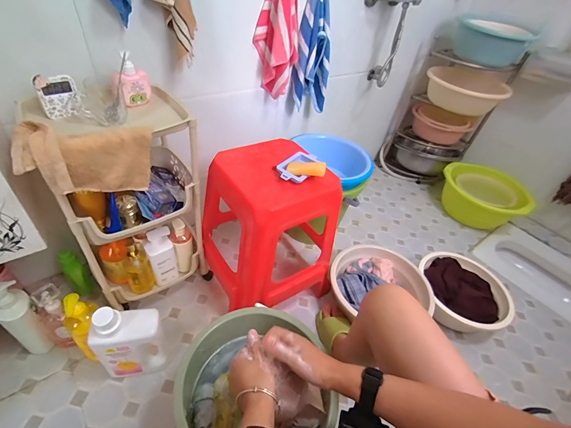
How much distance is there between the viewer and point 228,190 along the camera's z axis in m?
0.768

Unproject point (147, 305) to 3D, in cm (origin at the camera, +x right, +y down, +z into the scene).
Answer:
(-46.1, 30.5, 94.7)

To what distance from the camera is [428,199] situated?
5.288ft

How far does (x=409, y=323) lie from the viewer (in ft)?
1.584

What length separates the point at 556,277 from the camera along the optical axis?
4.464 feet

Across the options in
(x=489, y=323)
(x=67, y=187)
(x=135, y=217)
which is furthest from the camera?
(x=489, y=323)

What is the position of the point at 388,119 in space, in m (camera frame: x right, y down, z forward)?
(0.591, -0.542, 1.708)

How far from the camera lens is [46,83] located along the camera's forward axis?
57.9 cm

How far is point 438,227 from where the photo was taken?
145.9 cm

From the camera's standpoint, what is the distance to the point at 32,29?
61.2 centimetres

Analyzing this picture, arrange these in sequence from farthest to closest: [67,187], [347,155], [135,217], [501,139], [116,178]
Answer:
[501,139]
[347,155]
[135,217]
[116,178]
[67,187]

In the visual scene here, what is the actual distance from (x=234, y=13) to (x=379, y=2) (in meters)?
0.593

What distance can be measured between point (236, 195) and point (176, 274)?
1.323 feet

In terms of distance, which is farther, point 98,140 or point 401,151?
point 401,151

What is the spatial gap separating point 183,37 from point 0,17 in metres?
0.359

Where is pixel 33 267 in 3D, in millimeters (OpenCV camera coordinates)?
(-807, 172, 900)

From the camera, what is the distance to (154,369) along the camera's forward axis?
791 millimetres

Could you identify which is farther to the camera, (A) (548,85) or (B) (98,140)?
(A) (548,85)

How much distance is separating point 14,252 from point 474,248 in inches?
65.78

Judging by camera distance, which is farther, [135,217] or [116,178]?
[135,217]

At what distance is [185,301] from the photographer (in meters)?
0.988

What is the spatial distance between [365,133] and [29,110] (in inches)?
60.41

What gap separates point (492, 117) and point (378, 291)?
154.3 cm
